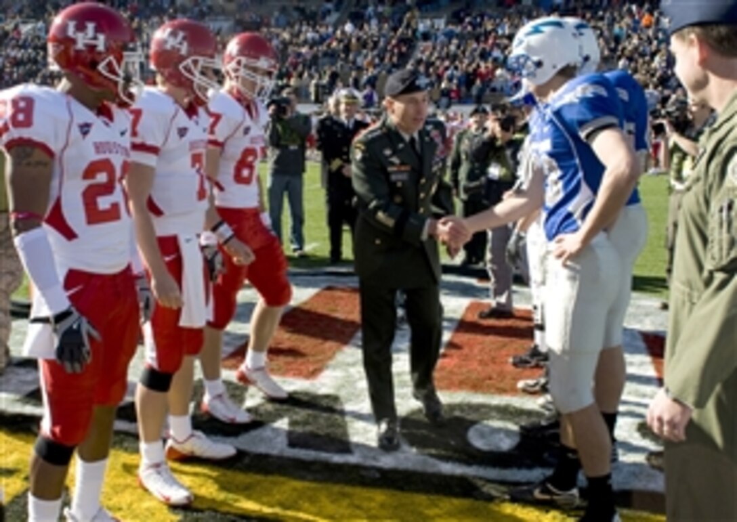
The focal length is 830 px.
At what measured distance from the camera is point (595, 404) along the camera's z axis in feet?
10.9

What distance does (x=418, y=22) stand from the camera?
1363 inches

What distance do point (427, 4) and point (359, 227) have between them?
34.6 metres

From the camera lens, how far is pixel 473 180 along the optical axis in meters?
8.37

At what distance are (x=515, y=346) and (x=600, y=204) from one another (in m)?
3.13

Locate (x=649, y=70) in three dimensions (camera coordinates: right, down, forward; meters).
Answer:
(8.19, -5.54, 24.23)

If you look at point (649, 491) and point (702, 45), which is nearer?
point (702, 45)

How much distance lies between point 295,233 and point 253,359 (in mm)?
4823

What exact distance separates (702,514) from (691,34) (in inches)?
46.7

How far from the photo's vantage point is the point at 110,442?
10.5 ft

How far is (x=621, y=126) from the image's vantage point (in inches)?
127

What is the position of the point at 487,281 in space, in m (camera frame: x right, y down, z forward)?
(1.18, 0.20, 8.26)

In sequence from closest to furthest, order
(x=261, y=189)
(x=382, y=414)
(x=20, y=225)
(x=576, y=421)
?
(x=20, y=225) < (x=576, y=421) < (x=382, y=414) < (x=261, y=189)

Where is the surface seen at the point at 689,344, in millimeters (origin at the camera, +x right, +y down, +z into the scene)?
(731, 190, 1898)

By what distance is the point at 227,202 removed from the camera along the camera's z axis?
4.71 meters

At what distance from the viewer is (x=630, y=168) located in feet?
9.62

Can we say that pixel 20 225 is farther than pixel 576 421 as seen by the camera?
No

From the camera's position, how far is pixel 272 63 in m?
4.76

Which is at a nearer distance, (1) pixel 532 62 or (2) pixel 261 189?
(1) pixel 532 62

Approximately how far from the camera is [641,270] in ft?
29.7

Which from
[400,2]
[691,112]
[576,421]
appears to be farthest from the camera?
[400,2]

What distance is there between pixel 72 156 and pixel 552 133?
1804 mm

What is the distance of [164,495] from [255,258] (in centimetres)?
159
